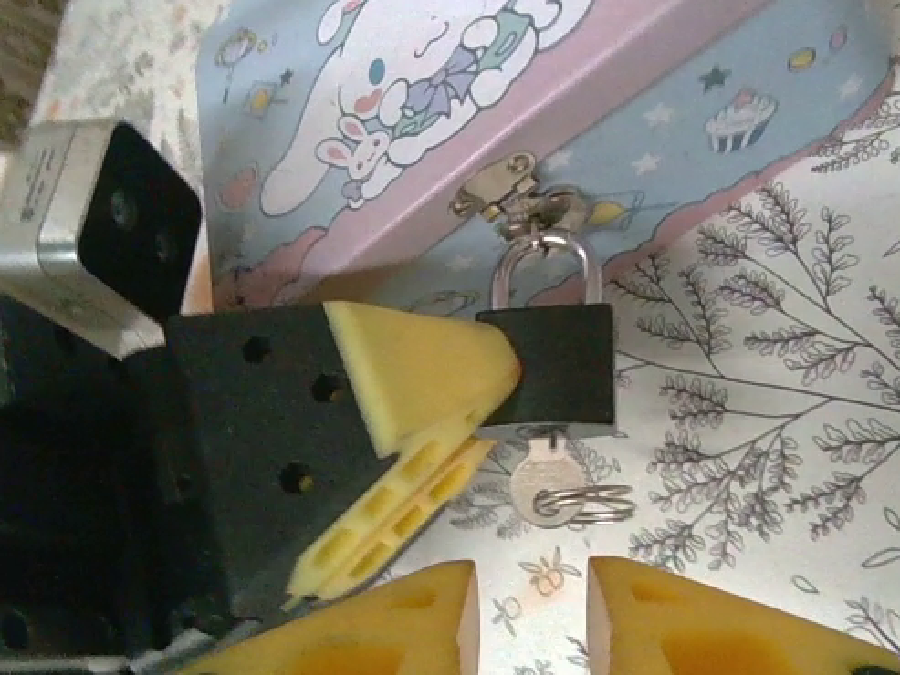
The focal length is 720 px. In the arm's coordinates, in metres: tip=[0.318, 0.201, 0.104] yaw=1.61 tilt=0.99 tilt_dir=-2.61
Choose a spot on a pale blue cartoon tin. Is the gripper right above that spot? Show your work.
Pale blue cartoon tin: at (537, 70)
Where the gripper would land: (767, 598)
Offset right in the image: about -0.005 m
Offset up in the image: about 0.100 m
Image right, in the arm's axes = (cos(yaw), sin(yaw)) = (cos(1.61), sin(1.61)) = (-0.039, 0.999)
Image up, in the arm's axes = (-sin(yaw), cos(yaw)) = (-0.999, -0.039)
Move = offset right * image right + offset up * image up = -0.005 * (-0.039, 0.999) + 0.100 * (-0.999, -0.039) = (-0.100, -0.009) m
Target = tip + move = (0.318, 0.201) + (-0.100, -0.009) = (0.218, 0.192) m
Distance to move = sqrt((-0.100)^2 + (-0.009)^2) = 0.100 m
Lined up (within 0.02 m)? 0.100 >= 0.02, so no
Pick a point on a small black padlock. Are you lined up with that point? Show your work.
Small black padlock: at (555, 365)
Where the gripper would land: (767, 598)
Offset right in the image: about -0.022 m
Offset up in the image: about 0.048 m
Image right, in the arm's axes = (cos(yaw), sin(yaw)) = (cos(1.61), sin(1.61)) = (-0.039, 0.999)
Image up, in the arm's axes = (-sin(yaw), cos(yaw)) = (-0.999, -0.039)
Move = offset right * image right + offset up * image up = -0.022 * (-0.039, 0.999) + 0.048 * (-0.999, -0.039) = (-0.047, -0.024) m
Target = tip + move = (0.318, 0.201) + (-0.047, -0.024) = (0.271, 0.177) m
Distance to move = sqrt((-0.047)^2 + (-0.024)^2) = 0.053 m
Lined up (within 0.02 m)? 0.053 >= 0.02, so no
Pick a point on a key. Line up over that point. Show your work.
Key: at (541, 478)
Where the gripper would land: (767, 598)
Offset right in the image: about -0.029 m
Offset up in the image: about 0.025 m
Image right, in the arm's axes = (cos(yaw), sin(yaw)) = (cos(1.61), sin(1.61)) = (-0.039, 0.999)
Image up, in the arm's axes = (-sin(yaw), cos(yaw)) = (-0.999, -0.039)
Move = offset right * image right + offset up * image up = -0.029 * (-0.039, 0.999) + 0.025 * (-0.999, -0.039) = (-0.024, -0.030) m
Target = tip + move = (0.318, 0.201) + (-0.024, -0.030) = (0.294, 0.171) m
Distance to move = sqrt((-0.024)^2 + (-0.030)^2) = 0.038 m
Lined up already (within 0.02 m)? 0.038 >= 0.02, so no
